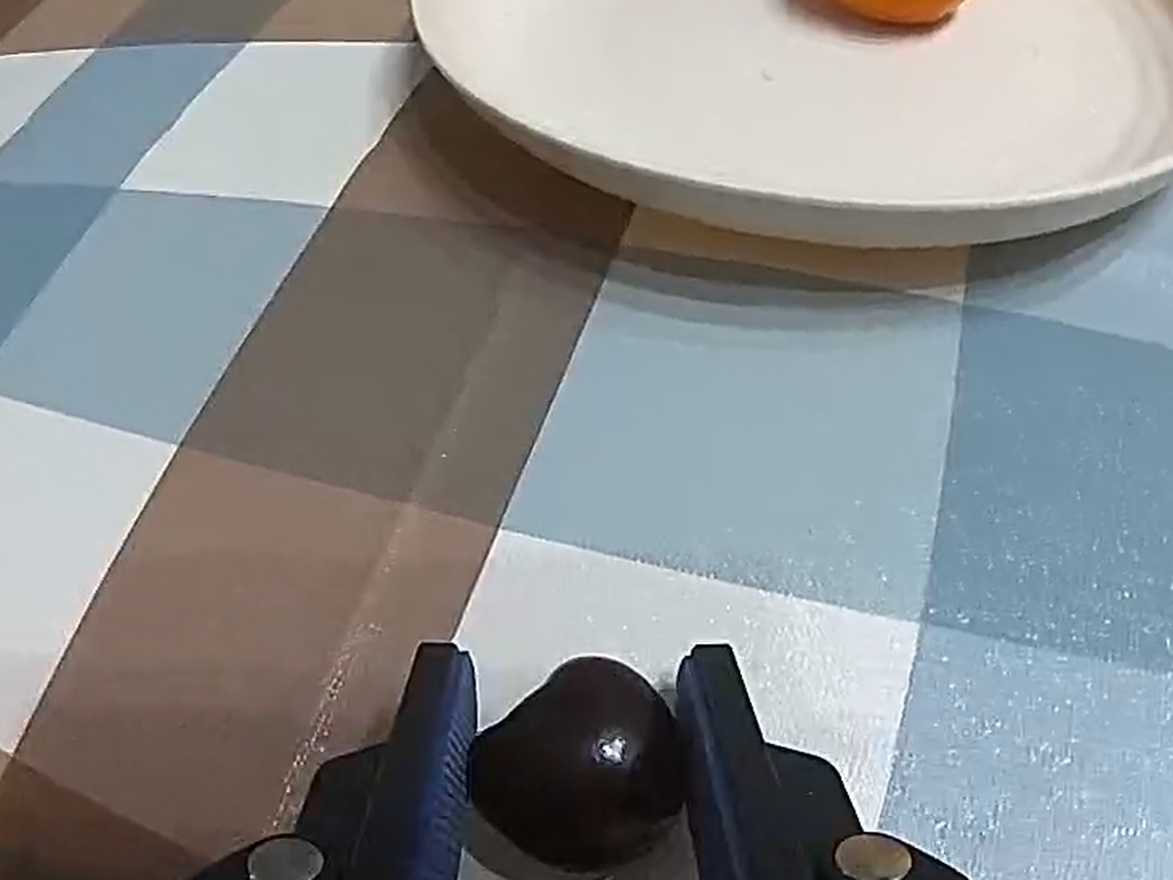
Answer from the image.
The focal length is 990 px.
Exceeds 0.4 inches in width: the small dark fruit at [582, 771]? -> Yes.
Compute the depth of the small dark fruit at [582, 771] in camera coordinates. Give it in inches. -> 4.3 inches.
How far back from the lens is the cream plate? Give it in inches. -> 8.3 inches.
